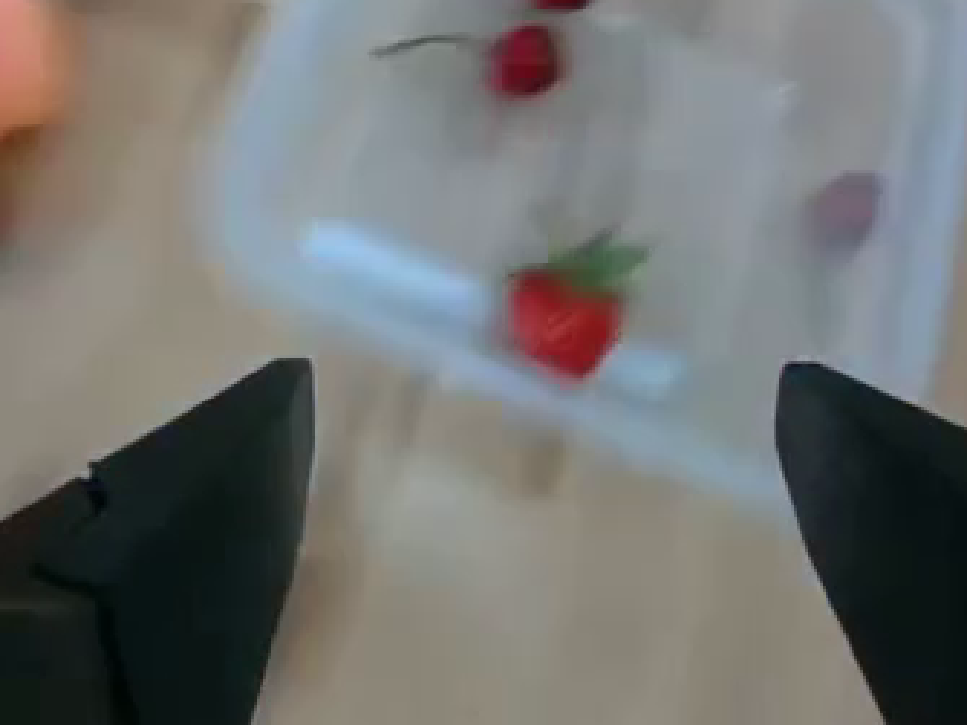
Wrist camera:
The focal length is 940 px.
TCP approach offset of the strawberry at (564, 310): 0.138 metres.
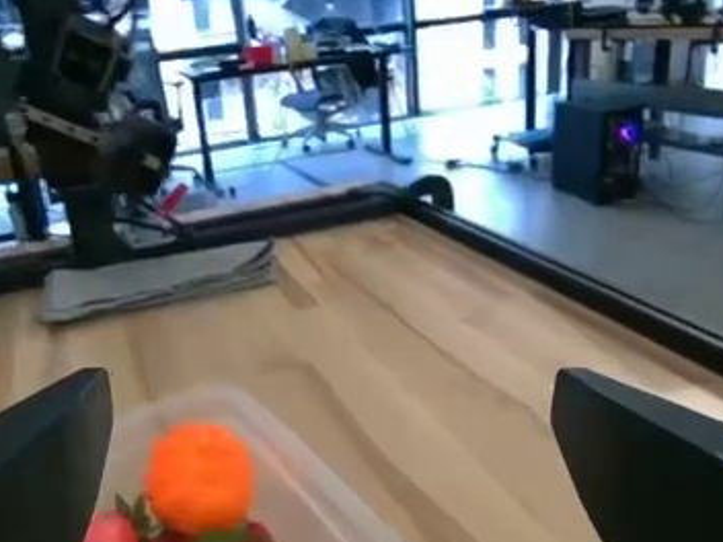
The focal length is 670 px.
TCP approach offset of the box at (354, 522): 0.180 metres.
